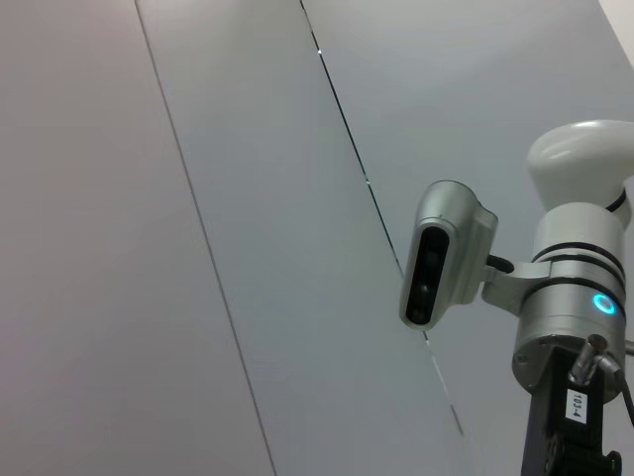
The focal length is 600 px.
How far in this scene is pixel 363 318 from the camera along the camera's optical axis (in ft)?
2.829

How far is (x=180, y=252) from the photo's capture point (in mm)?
618

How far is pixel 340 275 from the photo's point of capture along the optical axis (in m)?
0.864

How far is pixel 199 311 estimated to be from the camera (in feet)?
1.977

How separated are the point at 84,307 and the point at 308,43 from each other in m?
0.802

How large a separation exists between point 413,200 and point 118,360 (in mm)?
647

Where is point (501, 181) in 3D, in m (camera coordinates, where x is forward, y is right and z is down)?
(0.950, 0.300, -0.092)

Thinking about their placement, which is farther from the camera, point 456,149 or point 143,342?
point 456,149

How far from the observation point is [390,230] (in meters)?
1.048

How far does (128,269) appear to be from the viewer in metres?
0.553

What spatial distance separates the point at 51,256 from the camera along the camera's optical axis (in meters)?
0.493

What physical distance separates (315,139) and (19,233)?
0.589 metres

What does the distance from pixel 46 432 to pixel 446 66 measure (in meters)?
0.844

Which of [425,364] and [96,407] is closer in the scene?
[96,407]

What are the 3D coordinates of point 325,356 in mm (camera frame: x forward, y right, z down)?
(747, 19, 143)

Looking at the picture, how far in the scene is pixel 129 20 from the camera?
0.724 meters

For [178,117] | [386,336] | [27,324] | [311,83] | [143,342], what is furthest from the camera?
[311,83]

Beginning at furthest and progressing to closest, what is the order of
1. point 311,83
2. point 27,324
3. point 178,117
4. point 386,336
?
point 311,83
point 386,336
point 178,117
point 27,324

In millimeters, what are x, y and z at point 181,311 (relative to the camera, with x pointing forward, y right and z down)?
(582, -124, 69)

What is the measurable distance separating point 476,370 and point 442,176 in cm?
31.8

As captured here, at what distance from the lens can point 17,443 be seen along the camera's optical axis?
40.9 cm

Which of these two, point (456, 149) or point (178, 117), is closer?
point (178, 117)

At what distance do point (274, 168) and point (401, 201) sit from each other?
287 mm
